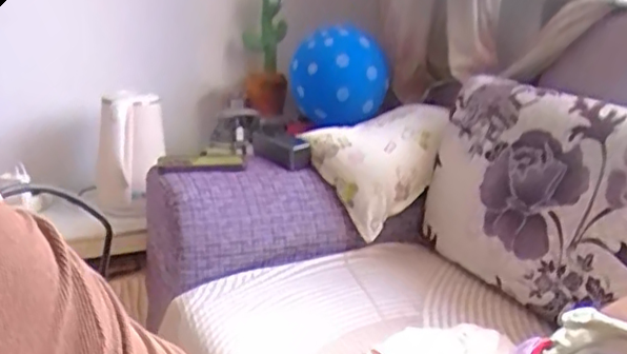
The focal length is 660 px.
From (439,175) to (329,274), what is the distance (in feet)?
0.909

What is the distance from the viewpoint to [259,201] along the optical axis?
1221 mm

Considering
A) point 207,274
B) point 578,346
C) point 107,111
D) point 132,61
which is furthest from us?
point 132,61

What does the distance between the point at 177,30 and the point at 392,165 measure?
0.661 metres

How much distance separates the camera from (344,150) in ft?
3.943

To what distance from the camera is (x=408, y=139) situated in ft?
4.116

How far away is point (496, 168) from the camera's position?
1.096 meters

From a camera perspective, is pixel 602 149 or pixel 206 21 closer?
pixel 602 149

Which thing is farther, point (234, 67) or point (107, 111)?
point (234, 67)

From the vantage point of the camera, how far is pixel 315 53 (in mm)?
1426

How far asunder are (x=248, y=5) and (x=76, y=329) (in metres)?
1.395

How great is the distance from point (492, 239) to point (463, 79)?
1.004 ft

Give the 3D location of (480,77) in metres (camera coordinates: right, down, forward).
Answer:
(0.297, -0.177, 1.179)

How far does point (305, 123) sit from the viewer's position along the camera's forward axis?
1.502 meters

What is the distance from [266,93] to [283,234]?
496 millimetres

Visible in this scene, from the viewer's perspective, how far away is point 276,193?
122.3 centimetres

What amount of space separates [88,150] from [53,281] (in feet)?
4.337

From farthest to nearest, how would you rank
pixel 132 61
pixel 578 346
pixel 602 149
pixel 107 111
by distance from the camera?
pixel 132 61, pixel 107 111, pixel 602 149, pixel 578 346

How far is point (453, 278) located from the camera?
3.968 ft

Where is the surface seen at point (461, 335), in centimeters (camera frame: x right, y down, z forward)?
(21.1, 22.6, 94.4)

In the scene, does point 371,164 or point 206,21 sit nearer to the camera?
point 371,164

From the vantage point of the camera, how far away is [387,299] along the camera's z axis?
1.109m

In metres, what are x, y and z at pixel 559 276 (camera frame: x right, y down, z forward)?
(0.369, 0.149, 0.994)
